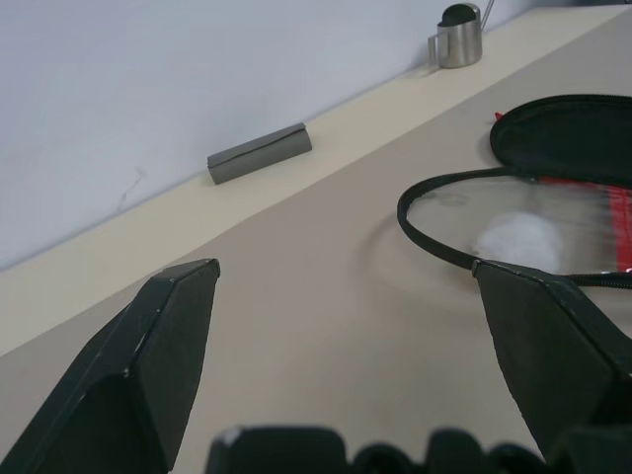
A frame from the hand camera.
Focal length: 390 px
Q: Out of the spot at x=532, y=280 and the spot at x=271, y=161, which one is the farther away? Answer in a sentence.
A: I think the spot at x=271, y=161.
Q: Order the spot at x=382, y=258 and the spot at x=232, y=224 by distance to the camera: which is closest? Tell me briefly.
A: Looks like the spot at x=382, y=258.
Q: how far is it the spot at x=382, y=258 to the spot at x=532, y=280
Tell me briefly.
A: Close to 26.4 cm.
